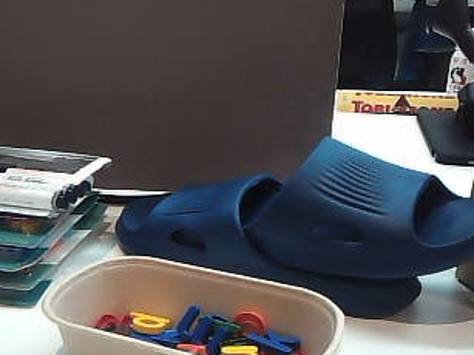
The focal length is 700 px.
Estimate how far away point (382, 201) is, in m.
0.52
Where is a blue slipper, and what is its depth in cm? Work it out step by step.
Pixel: (354, 215)
Endpoints: (275, 190), (467, 260)
Size in the image = sqrt((467 - 275)**2 + (260 - 190)**2) = 204 px
Physical size ~ 14.7 cm
Distance = focal length * physical size / size in the image = 700 * 14.7 / 204 = 50.4 cm
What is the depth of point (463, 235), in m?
0.51
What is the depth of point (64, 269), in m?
0.61
